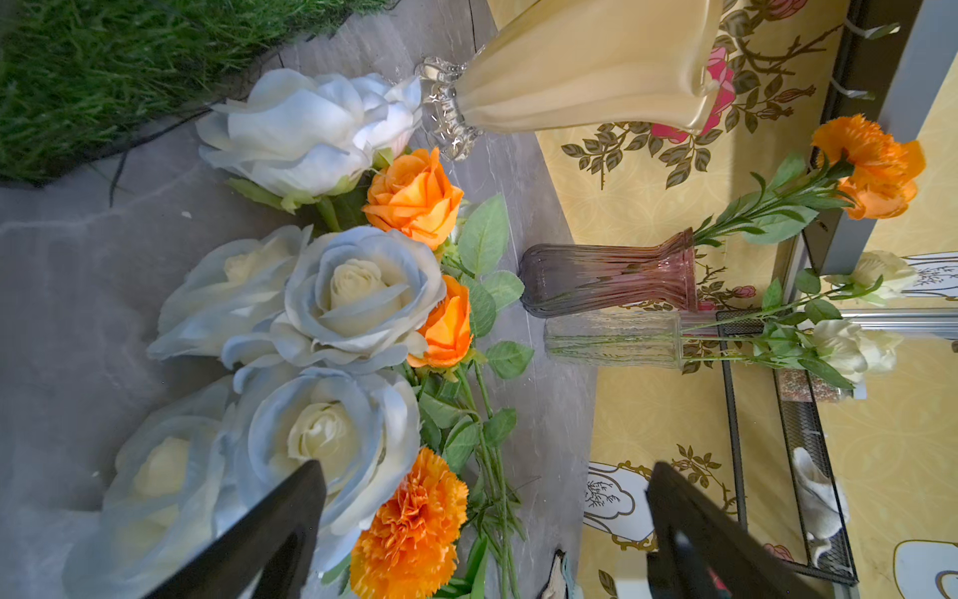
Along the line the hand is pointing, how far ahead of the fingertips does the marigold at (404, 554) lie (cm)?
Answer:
4.3 cm
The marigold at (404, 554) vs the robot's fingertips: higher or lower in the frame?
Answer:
lower
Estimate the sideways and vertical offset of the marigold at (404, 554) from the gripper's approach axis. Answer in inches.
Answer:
1.7 in to the left, then 4.8 in down
